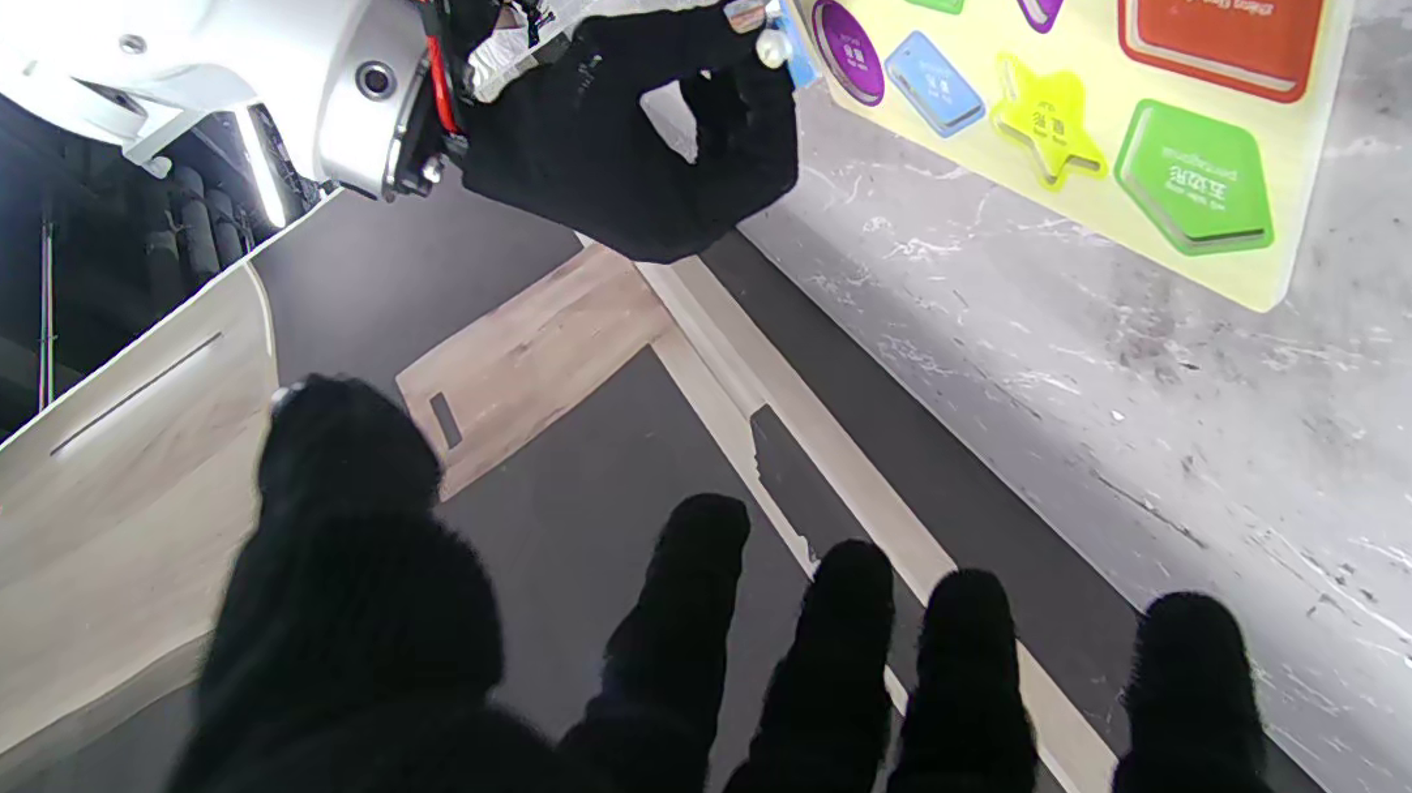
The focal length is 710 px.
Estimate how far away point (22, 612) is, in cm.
79.2
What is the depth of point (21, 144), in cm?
252.9
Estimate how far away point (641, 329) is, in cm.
75.5
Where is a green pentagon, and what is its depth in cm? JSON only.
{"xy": [1193, 176], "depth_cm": 19.4}
